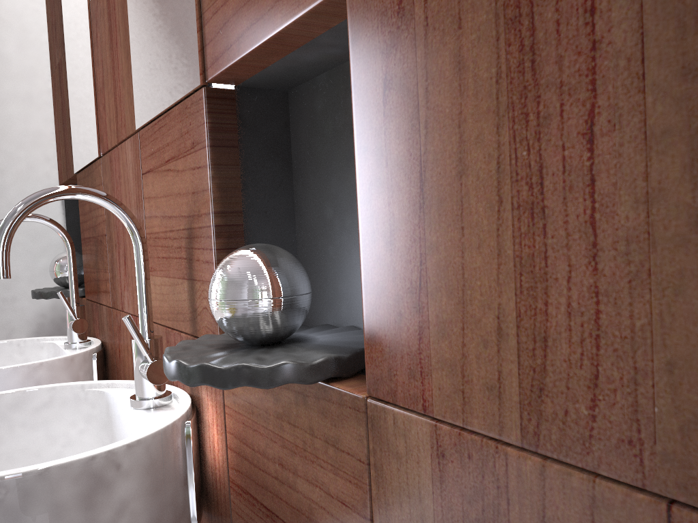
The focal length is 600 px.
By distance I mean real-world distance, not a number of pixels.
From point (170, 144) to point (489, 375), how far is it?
65 cm

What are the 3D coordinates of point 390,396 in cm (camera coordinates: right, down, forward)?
(3, 10, 45)

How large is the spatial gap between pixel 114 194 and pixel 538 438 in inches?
41.0

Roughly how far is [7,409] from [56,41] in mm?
1123

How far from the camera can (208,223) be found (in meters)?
0.75

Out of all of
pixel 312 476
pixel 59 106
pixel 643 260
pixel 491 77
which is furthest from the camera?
pixel 59 106

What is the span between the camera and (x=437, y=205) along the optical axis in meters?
0.39

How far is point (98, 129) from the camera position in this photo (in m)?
1.26

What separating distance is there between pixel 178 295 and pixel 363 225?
492 millimetres

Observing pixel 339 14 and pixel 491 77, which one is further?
pixel 339 14

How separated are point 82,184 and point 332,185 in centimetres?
98

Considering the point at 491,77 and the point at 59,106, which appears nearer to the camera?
the point at 491,77

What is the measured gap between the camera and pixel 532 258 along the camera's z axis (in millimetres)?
330

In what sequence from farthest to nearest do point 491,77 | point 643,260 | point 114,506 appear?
point 114,506, point 491,77, point 643,260

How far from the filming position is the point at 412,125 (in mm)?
408

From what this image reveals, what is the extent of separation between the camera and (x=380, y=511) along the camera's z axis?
47 cm

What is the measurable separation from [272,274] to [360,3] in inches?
9.8

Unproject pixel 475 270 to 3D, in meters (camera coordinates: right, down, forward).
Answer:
(0.08, 0.01, 0.37)

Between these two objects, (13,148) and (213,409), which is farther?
(13,148)

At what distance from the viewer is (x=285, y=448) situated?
0.61 meters

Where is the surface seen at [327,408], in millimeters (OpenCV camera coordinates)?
(-19, 129, 531)

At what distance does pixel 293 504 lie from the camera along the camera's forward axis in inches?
23.7

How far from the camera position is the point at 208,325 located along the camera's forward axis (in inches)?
30.6
